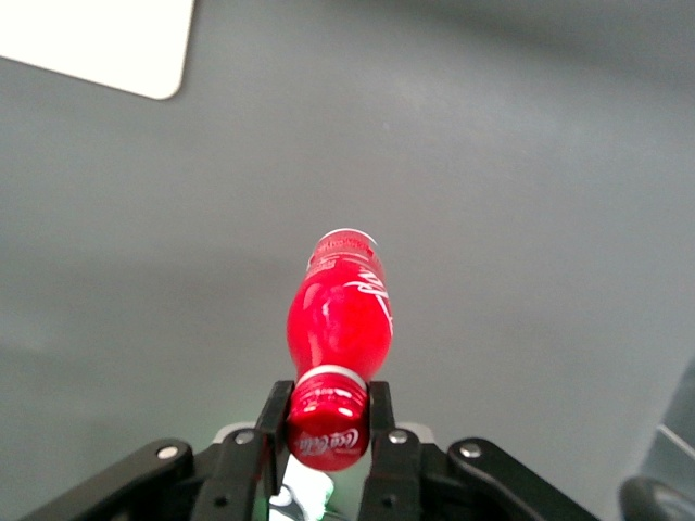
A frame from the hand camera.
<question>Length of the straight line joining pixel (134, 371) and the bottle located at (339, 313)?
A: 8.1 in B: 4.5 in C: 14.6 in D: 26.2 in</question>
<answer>D</answer>
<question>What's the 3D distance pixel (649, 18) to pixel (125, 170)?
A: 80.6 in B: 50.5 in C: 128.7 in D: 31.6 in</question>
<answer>D</answer>
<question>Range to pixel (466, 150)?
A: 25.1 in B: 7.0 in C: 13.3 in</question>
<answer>A</answer>
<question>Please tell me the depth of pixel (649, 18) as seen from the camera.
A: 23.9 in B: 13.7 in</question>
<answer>A</answer>
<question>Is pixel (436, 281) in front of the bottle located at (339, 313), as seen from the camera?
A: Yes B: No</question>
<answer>B</answer>
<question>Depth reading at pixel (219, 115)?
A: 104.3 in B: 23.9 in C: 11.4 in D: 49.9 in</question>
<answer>B</answer>
